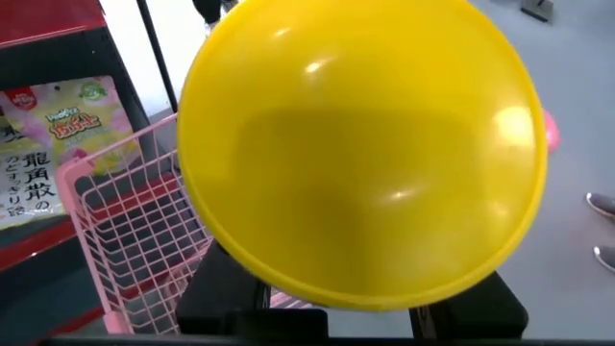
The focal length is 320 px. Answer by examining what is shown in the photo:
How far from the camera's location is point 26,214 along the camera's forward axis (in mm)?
601

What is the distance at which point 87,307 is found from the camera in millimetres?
911

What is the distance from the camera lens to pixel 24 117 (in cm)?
54.4

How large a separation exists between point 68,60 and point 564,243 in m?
1.51

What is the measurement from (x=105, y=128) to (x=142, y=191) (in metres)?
0.16

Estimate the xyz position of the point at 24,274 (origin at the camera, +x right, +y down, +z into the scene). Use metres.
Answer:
(-0.728, 0.250, 0.821)

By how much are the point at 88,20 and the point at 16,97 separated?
295 millimetres

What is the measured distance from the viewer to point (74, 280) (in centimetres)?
93.2

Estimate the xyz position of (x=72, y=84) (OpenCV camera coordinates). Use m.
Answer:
(-0.410, -0.166, 0.553)

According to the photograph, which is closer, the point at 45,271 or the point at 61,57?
the point at 61,57

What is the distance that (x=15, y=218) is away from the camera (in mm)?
595

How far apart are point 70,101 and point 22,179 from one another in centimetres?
21.0

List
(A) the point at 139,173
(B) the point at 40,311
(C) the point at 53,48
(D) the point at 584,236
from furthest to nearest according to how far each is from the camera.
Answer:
(D) the point at 584,236, (B) the point at 40,311, (A) the point at 139,173, (C) the point at 53,48

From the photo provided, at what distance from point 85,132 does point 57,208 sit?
6.47 inches

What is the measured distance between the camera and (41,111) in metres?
0.55

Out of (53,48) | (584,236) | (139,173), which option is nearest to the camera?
(53,48)

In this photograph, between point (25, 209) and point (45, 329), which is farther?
point (45, 329)

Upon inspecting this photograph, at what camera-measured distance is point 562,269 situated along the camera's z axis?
41.78 inches

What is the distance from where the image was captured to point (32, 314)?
2.887 ft

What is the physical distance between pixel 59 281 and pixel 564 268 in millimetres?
1605

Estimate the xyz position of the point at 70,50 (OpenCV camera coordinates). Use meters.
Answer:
(-0.428, -0.233, 0.572)

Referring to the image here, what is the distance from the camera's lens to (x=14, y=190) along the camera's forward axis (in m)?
0.61

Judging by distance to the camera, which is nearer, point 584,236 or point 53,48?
point 53,48
